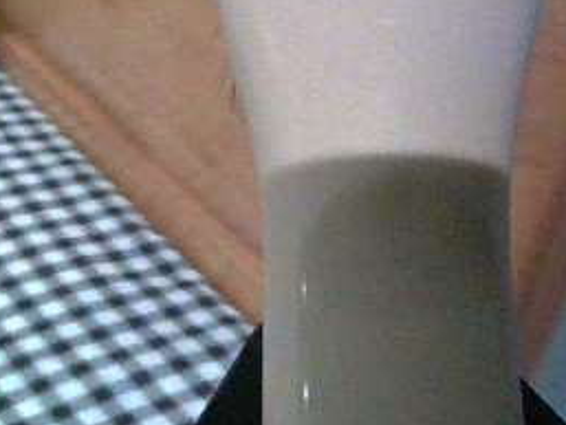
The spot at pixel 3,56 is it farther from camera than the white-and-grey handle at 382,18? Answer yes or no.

Yes

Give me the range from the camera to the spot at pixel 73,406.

Around 47.4 cm

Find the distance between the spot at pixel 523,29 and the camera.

Around 8.5 cm

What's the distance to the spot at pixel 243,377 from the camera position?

Around 9.0 cm

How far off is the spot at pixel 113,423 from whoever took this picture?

Around 46.9 cm

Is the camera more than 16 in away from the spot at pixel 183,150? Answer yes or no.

Yes

